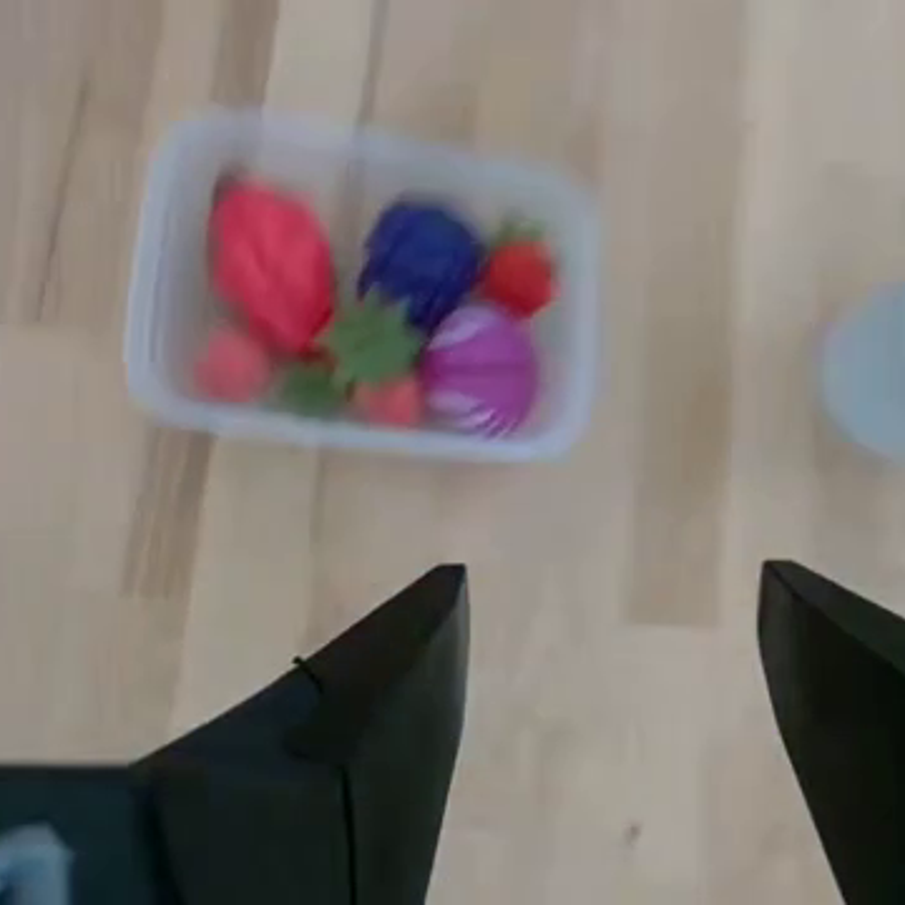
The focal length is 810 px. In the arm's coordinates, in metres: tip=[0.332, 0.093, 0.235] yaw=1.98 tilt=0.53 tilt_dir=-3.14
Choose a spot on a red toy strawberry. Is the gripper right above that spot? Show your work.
Red toy strawberry: pixel (521, 275)
Going straight down, the gripper lands at: (430, 569)
Error right in the picture ≈ 0.030 m
Error up in the picture ≈ 0.117 m
Picture right, in the arm's axes = (cos(yaw), sin(yaw)) = (cos(1.98), sin(1.98)) = (-0.398, 0.917)
Picture up, in the arm's axes = (-sin(yaw), cos(yaw)) = (-0.917, -0.398)
Move = error right × picture right + error up × picture up = 0.030 × (-0.398, 0.917) + 0.117 × (-0.917, -0.398) = (-0.119, -0.019) m
Goal = tip + move = (0.332, 0.093) + (-0.119, -0.019) = (0.213, 0.074) m
Distance to move = √((-0.119)² + (-0.019)²) = 0.121 m
Lined up (within 0.02 m)? 0.121 ≥ 0.02, so no
